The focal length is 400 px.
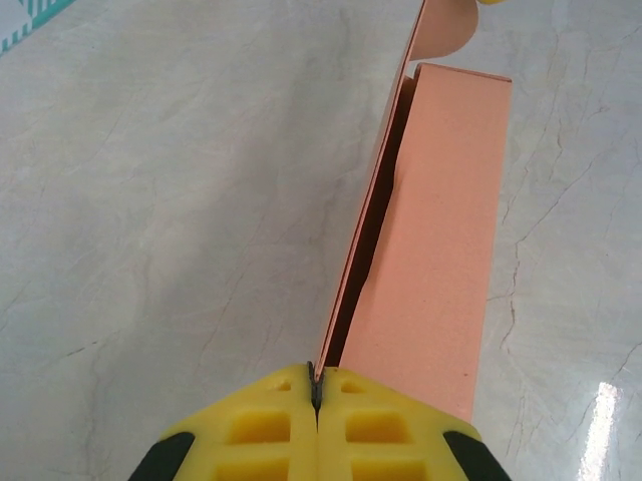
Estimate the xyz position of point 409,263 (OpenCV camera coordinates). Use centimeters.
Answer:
(3.1, 0.7, 12.8)

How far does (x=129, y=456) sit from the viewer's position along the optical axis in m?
0.201

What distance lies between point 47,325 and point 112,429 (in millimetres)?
79

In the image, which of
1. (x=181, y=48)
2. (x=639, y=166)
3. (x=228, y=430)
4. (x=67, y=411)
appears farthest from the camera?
(x=181, y=48)

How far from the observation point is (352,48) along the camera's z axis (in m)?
0.337

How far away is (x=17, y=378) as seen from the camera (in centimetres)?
22.2

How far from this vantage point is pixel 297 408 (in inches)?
2.76

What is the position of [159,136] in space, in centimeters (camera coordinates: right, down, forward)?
(-11.9, -8.1, 30.0)

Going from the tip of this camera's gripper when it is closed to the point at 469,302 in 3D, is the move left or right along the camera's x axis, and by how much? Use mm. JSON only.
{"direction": "right", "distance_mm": 48}

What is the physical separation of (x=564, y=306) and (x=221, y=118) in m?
0.268

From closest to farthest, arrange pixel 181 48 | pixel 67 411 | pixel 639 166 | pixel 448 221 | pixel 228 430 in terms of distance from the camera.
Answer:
pixel 228 430
pixel 448 221
pixel 67 411
pixel 639 166
pixel 181 48

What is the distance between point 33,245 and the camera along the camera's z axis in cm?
26.2

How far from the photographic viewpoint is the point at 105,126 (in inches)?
12.12

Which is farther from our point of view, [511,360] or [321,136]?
[321,136]

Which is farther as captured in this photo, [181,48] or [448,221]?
[181,48]

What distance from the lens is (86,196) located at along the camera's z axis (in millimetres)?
278

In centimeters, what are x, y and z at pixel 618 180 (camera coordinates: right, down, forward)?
(20.6, -4.1, 26.4)

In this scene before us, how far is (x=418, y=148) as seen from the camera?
150 millimetres

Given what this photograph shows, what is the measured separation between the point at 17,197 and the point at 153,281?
131mm

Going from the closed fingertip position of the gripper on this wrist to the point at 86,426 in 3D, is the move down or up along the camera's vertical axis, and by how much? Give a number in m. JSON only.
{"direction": "down", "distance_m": 0.064}

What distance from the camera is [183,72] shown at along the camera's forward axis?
0.332 metres

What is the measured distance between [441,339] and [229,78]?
28.8cm

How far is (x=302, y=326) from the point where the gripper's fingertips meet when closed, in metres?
0.137

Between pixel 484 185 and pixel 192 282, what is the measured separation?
0.581ft

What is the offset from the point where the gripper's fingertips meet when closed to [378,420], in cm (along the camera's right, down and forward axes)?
(1.1, -0.3, -2.2)

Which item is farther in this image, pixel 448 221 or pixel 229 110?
pixel 229 110

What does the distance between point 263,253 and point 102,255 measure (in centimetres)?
10.6
